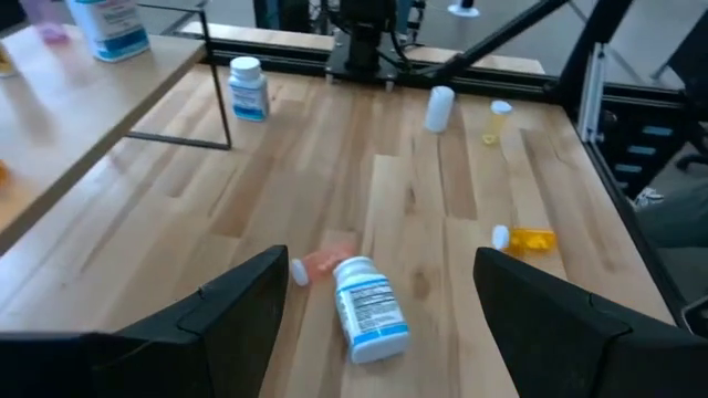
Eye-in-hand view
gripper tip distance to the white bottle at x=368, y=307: 201 mm
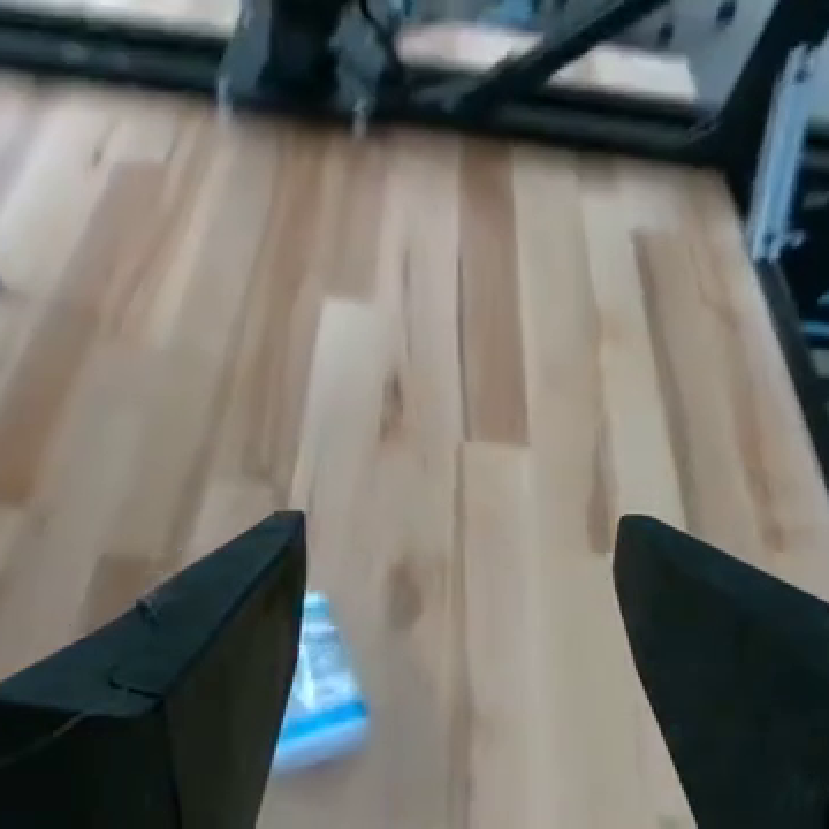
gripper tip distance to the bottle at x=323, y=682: 218 mm
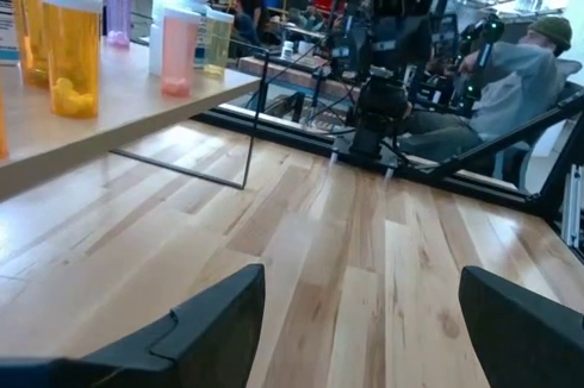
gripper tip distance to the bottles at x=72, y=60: 205 mm
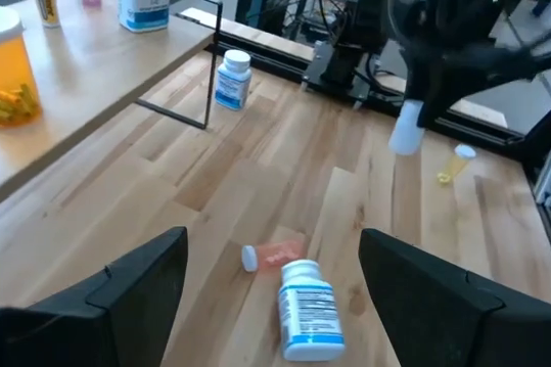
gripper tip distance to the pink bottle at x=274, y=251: 256 mm
